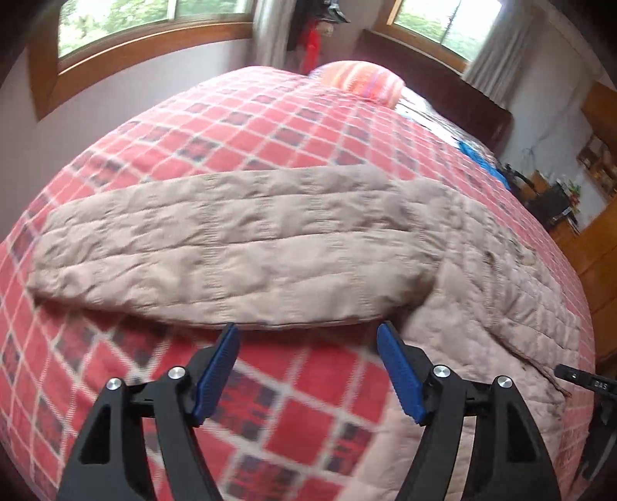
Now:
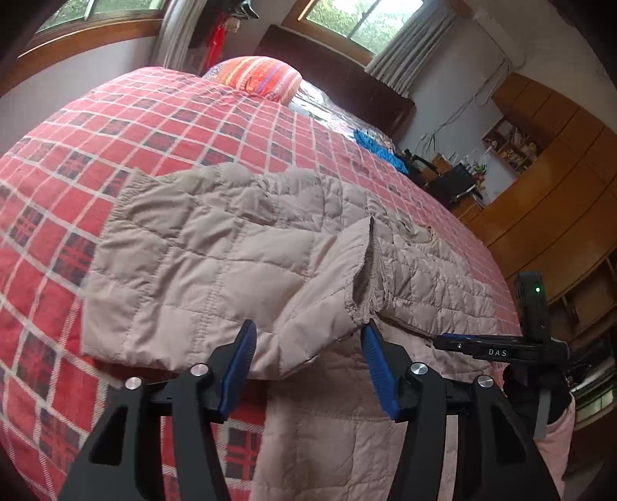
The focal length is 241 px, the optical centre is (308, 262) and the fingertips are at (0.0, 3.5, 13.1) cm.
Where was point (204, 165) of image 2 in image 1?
[339, 164]
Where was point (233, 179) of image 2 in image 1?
[371, 181]
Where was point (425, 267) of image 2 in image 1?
[530, 289]
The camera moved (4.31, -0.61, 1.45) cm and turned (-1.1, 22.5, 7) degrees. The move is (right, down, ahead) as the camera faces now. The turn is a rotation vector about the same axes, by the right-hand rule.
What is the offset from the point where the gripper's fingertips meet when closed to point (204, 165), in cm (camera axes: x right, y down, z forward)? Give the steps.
In image 1: (339, 164)
Lens distortion: too large to triangulate
Estimated depth ≈ 28.0 cm
Right of the camera ≈ -13.9 cm
Down from the camera ≈ -13.0 cm
From the fingertips = (right, down, depth) - fingertips = (-13.9, -13.0, 28.0) - (0.0, 3.5, 13.1) = (-13.9, -16.5, 14.9) cm
Between the fingers? no
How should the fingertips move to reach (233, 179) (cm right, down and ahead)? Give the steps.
In image 1: (371, 181)
Lens distortion: too large to triangulate
Estimated depth ≈ 26.7 cm
Right of the camera ≈ -9.1 cm
Down from the camera ≈ -10.1 cm
From the fingertips = (right, down, depth) - fingertips = (-9.1, -10.1, 26.7) - (0.0, 3.5, 13.1) = (-9.1, -13.6, 13.6) cm
Between the fingers? no
